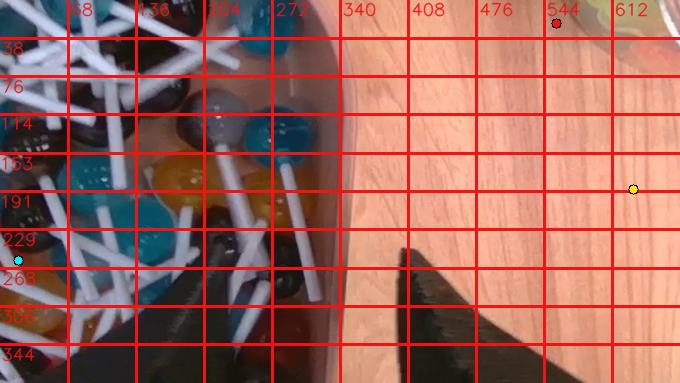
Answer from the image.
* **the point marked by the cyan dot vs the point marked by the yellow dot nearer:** The point marked by the cyan dot
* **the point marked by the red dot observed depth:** 19.2 cm
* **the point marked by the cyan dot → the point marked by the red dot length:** 13.3 cm
